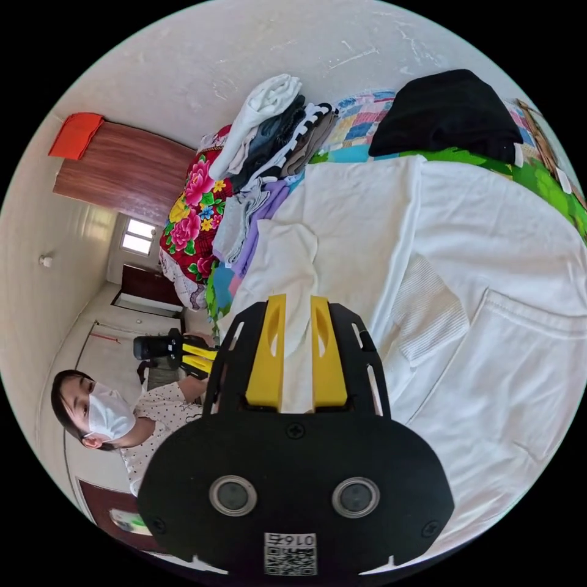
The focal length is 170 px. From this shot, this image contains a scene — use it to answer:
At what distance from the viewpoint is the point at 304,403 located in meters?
0.213

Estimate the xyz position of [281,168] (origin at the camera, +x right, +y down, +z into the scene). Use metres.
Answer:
(-0.040, -0.373, 0.413)

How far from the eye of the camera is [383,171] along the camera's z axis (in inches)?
8.32

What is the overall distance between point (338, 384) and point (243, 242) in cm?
47.8

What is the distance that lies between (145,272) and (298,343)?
4.982 metres

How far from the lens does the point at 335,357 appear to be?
0.244 ft

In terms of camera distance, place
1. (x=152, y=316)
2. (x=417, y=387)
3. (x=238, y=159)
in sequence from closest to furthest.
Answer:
(x=417, y=387), (x=238, y=159), (x=152, y=316)

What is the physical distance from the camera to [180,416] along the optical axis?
1.431ft

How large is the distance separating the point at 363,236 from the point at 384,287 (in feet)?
0.354

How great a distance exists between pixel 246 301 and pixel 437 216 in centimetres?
39.6

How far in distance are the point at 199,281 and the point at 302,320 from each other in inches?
28.88

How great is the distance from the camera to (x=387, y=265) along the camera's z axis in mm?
173

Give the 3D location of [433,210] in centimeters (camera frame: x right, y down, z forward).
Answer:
(17.9, -11.4, 16.1)

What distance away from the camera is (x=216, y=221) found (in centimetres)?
72.5

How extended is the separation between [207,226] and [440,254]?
0.886m

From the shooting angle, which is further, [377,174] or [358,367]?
[377,174]

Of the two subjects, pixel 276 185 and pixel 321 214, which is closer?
pixel 321 214

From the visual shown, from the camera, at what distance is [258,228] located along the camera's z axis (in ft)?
1.398

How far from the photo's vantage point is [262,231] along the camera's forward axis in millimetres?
409

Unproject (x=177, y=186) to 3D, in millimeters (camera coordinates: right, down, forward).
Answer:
(-1025, -962, 1090)

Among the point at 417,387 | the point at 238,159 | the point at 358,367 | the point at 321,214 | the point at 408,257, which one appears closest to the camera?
the point at 358,367

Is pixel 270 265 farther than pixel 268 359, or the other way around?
pixel 270 265

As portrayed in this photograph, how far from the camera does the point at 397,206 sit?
187mm
